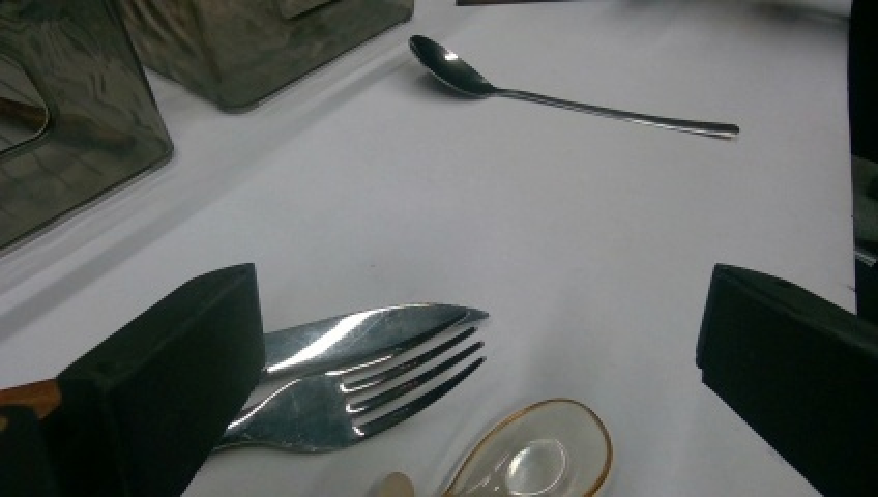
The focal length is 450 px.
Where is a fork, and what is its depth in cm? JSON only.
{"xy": [309, 419], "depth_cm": 12.4}
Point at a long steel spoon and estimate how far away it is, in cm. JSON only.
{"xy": [456, 73], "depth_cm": 23.4}
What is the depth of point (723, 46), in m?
0.319
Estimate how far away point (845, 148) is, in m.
0.250
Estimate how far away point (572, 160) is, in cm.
21.7
